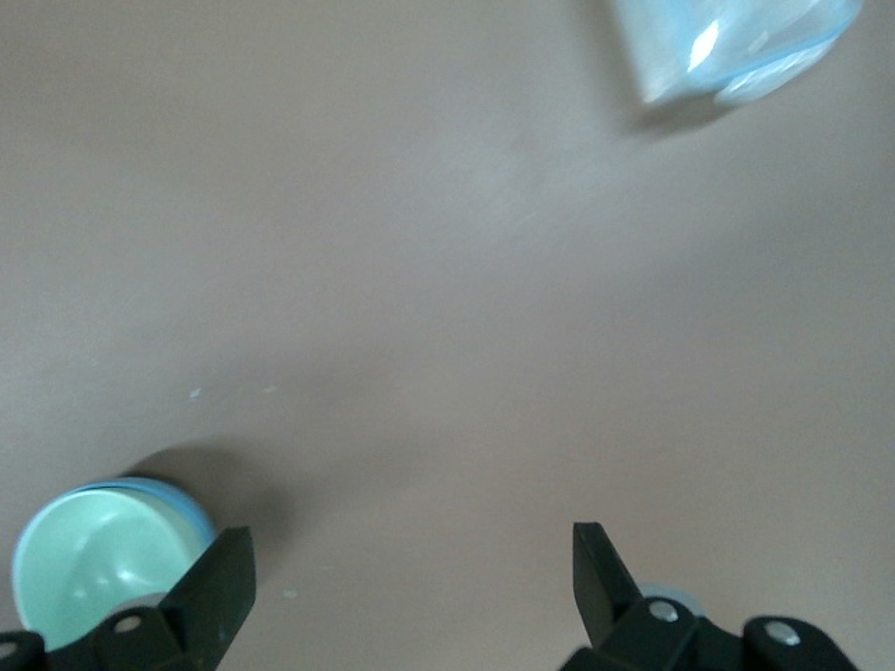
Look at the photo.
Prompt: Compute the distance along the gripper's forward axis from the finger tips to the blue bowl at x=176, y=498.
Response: 23.5 cm

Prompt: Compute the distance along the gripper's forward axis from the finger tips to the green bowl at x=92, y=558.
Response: 22.1 cm

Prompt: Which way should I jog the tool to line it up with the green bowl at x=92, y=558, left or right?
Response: Left

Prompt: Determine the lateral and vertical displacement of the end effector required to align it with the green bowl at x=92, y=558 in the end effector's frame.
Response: Left by 25.2 cm, then down by 13.0 cm

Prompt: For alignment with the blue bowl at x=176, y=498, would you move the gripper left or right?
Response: Left

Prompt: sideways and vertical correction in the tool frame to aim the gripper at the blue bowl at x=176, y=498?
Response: Left by 19.4 cm, then down by 8.9 cm

